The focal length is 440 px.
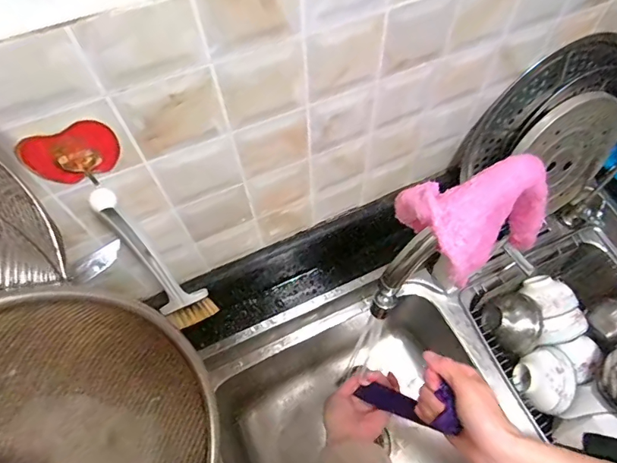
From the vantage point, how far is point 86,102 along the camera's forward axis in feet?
1.066

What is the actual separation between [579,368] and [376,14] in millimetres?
621

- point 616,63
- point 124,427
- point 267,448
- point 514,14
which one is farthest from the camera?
point 267,448

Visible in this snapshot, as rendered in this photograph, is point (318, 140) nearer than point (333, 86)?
No

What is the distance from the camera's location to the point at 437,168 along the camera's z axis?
0.629 meters

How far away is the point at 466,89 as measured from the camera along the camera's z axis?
49.1 centimetres

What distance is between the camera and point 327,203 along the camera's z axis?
581 millimetres

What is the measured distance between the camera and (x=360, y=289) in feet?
2.245

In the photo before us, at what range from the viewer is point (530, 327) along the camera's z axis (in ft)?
2.287

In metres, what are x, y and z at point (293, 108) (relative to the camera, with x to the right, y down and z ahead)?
(-0.012, -0.109, 0.413)

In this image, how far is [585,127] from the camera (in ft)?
2.014

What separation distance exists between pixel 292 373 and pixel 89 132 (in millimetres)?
580

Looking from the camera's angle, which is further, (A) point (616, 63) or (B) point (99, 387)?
(A) point (616, 63)

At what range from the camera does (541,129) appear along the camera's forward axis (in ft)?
1.932

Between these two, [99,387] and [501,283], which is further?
[501,283]

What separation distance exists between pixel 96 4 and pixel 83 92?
60mm

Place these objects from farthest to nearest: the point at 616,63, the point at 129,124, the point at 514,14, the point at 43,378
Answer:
1. the point at 616,63
2. the point at 514,14
3. the point at 129,124
4. the point at 43,378

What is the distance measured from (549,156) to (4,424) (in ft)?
2.219

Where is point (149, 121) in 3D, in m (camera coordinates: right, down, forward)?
(-0.119, -0.082, 0.356)

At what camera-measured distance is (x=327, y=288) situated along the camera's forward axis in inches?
26.72

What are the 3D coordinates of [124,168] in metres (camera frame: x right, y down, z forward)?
(-0.149, -0.050, 0.386)

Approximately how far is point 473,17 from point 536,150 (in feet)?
0.878

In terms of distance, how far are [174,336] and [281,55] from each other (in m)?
0.234
